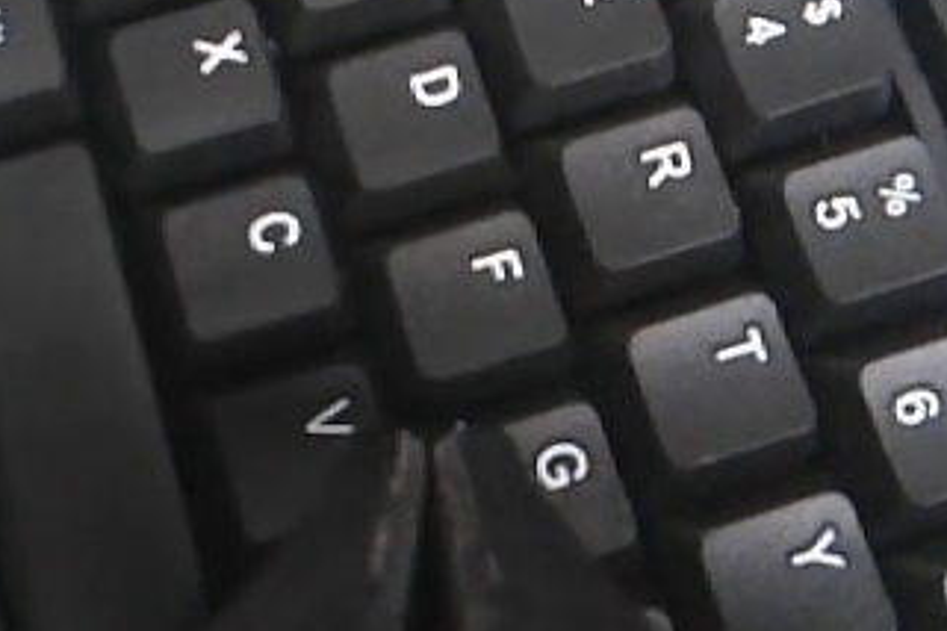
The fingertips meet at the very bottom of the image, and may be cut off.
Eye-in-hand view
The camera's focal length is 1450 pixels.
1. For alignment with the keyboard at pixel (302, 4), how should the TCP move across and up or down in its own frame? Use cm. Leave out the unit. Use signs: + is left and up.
+1.2, +4.2
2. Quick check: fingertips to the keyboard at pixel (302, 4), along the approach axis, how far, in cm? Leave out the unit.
4.1
